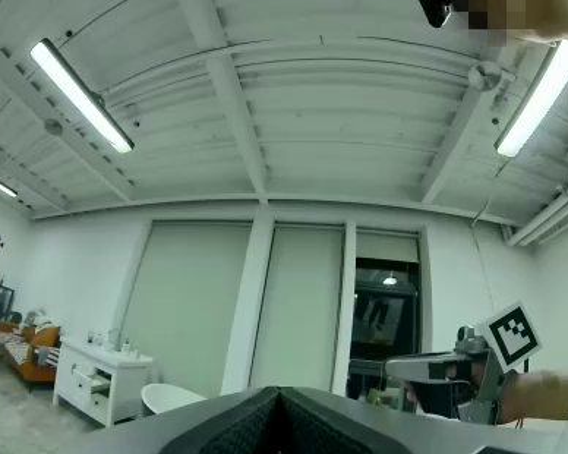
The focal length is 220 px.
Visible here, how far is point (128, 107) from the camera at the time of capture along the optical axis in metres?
1.685

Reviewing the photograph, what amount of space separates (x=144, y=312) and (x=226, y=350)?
116.4 cm

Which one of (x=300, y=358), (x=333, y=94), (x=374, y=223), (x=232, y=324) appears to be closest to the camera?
(x=333, y=94)

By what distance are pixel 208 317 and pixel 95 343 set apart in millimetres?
1409

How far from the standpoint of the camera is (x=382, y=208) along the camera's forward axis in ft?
7.602

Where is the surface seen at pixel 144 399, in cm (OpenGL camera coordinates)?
(-94.7, -109.9, -100.4)

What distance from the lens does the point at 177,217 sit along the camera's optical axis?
2.724 m

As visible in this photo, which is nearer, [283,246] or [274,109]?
[274,109]

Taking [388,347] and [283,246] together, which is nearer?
[388,347]

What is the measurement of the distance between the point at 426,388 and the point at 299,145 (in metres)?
2.032

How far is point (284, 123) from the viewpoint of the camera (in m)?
1.832

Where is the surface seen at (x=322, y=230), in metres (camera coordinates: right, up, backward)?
(0.431, -0.034, -2.469)

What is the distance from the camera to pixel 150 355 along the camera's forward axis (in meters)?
1.901

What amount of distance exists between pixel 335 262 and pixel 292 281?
1.639 feet

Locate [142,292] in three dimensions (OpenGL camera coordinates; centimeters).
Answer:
(-175.0, -73.2, -232.5)

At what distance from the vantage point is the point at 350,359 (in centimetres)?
179.8

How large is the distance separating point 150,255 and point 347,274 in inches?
95.85

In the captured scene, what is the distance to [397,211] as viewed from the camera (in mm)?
2281

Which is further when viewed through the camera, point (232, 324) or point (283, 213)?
point (283, 213)

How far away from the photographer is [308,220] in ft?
8.143

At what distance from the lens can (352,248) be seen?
84.53 inches

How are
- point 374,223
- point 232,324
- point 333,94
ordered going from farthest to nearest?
point 374,223
point 232,324
point 333,94

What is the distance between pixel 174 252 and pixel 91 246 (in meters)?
1.508
